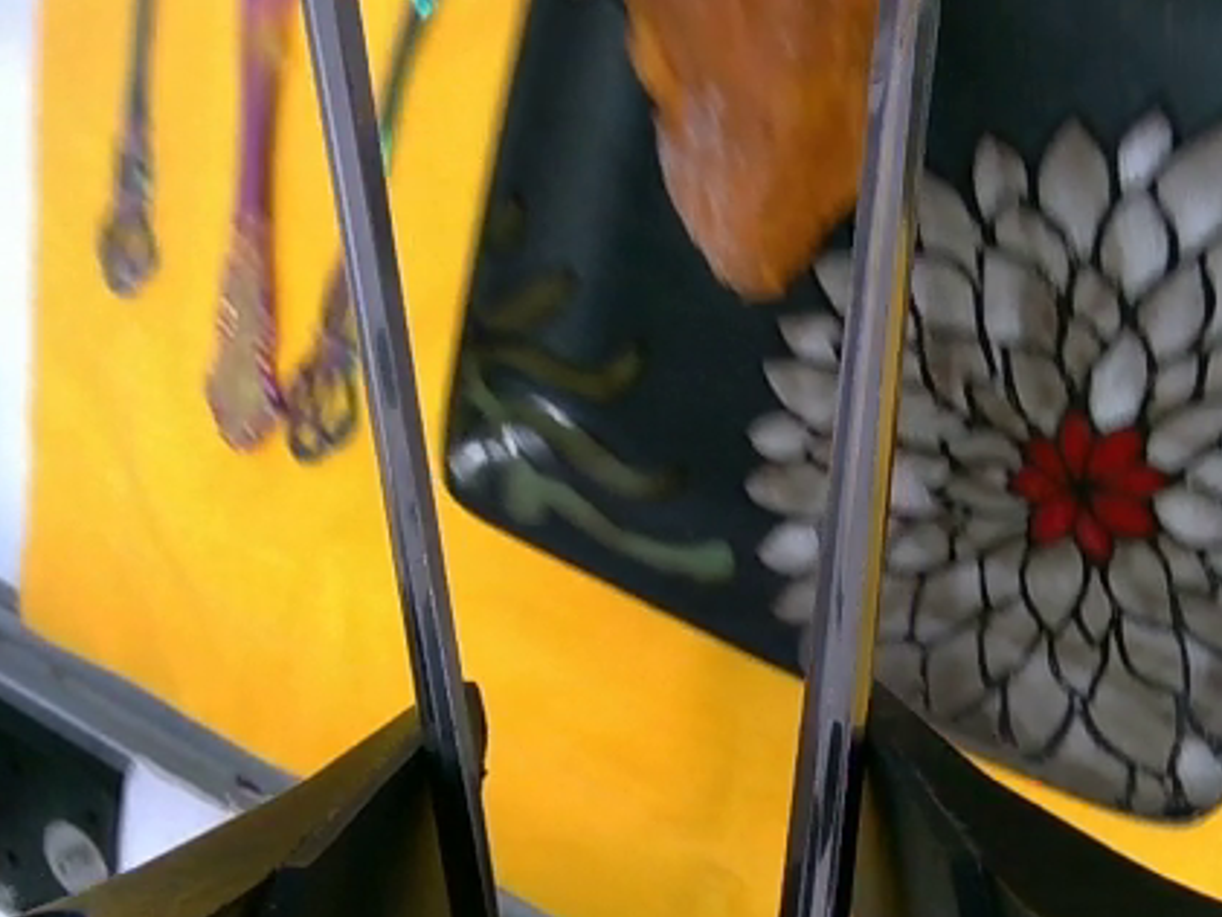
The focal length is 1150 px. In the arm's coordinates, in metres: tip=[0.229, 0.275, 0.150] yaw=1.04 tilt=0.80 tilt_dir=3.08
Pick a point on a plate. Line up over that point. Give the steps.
Plate: pixel (1130, 230)
Where the gripper would land: (898, 557)
Offset right in the image ≈ 0.044 m
Offset up in the image ≈ 0.067 m
Image right, in the arm's axes = (cos(yaw), sin(yaw)) = (cos(1.04), sin(1.04)) = (0.506, 0.862)
Image up, in the arm's axes = (-sin(yaw), cos(yaw)) = (-0.862, 0.506)
Move = offset right · image right + offset up · image up = 0.044 · (0.506, 0.862) + 0.067 · (-0.862, 0.506) = (-0.035, 0.072) m
New position = tip + move = (0.229, 0.275) + (-0.035, 0.072) = (0.194, 0.347) m
Distance to move = √((-0.035)² + 0.072²) = 0.080 m
Lined up already (within 0.02 m)? 0.080 ≥ 0.02, so no
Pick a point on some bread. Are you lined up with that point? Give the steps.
Bread: pixel (753, 56)
Where the gripper would land: (898, 557)
Offset right in the image ≈ -0.023 m
Offset up in the image ≈ 0.100 m
Image right, in the arm's axes = (cos(yaw), sin(yaw)) = (cos(1.04), sin(1.04)) = (0.506, 0.862)
Image up, in the arm's axes = (-sin(yaw), cos(yaw)) = (-0.862, 0.506)
Move = offset right · image right + offset up · image up = -0.023 · (0.506, 0.862) + 0.100 · (-0.862, 0.506) = (-0.098, 0.031) m
New position = tip + move = (0.229, 0.275) + (-0.098, 0.031) = (0.131, 0.306) m
Distance to move = √((-0.098)² + 0.031²) = 0.103 m
Lined up (within 0.02 m)? 0.103 ≥ 0.02, so no
